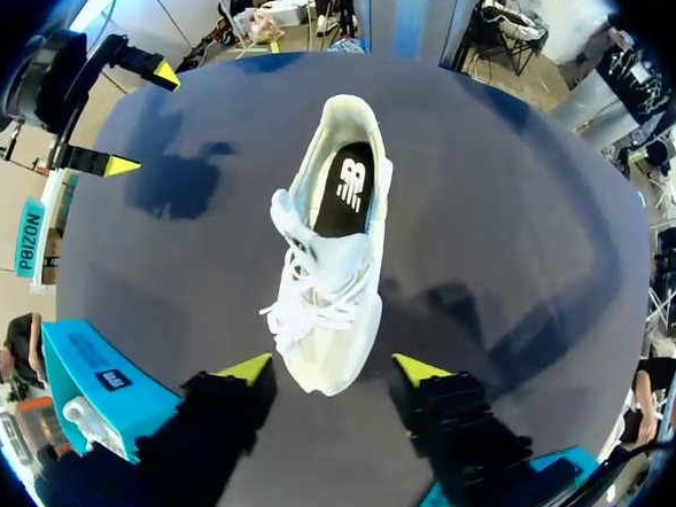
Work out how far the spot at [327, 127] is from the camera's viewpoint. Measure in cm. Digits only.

20.8

